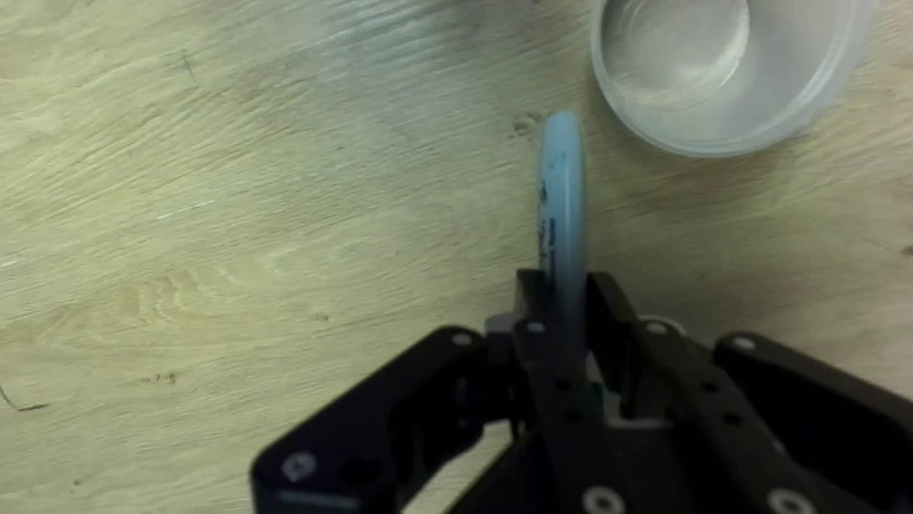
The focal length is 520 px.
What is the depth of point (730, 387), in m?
0.10
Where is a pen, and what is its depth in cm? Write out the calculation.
Location: (563, 193)
Edges: (559, 112), (563, 315)
Size in pixels = sqrt((563 - 559)**2 + (315 - 112)**2) = 203 px
Actual size ~ 6.6 cm
Distance from the camera = focal length * actual size / size in pixels = 520 * 6.6 / 203 = 16.9 cm
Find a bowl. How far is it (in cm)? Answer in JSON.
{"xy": [784, 64], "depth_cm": 26.4}
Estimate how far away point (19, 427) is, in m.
0.41
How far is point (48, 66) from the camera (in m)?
0.32
